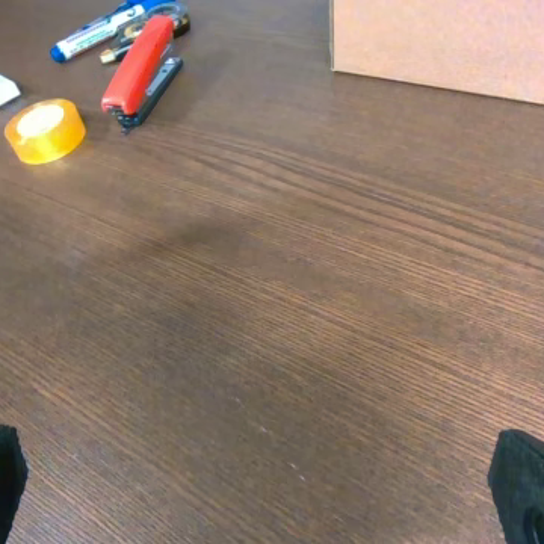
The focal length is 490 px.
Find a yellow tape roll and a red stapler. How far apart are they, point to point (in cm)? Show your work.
Yellow tape roll: pixel (46, 127), depth ≈ 35.9 cm
Red stapler: pixel (147, 73), depth ≈ 37.4 cm
Gap across the image ≈ 8.5 cm
Depth gap = 37.4 − 35.9 = 1.5 cm
Distance = √(gap across the image² + depth gap²) = √(8.5² + 1.5²) = 8.6 cm
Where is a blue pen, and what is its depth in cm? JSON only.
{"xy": [100, 29], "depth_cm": 46.5}
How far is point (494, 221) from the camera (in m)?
0.269
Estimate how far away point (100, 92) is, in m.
0.418
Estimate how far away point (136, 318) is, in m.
0.263
